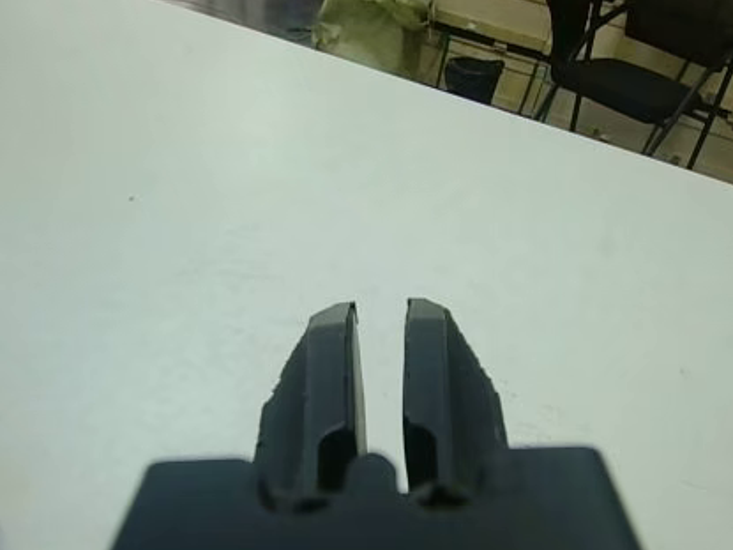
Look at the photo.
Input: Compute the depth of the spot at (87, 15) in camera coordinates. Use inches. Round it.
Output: 25
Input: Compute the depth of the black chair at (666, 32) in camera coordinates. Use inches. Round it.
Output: 88
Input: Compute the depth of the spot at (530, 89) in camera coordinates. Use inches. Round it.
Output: 104
